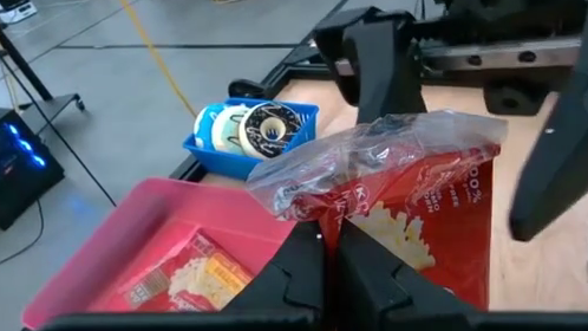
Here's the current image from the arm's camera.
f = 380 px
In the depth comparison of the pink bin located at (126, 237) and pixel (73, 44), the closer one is the pink bin located at (126, 237).
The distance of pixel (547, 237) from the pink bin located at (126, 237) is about 42 cm.
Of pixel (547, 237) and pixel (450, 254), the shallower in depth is pixel (450, 254).
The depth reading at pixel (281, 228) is 37 cm.
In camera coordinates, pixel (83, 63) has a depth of 378 cm.
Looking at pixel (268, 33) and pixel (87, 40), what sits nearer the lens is pixel (268, 33).
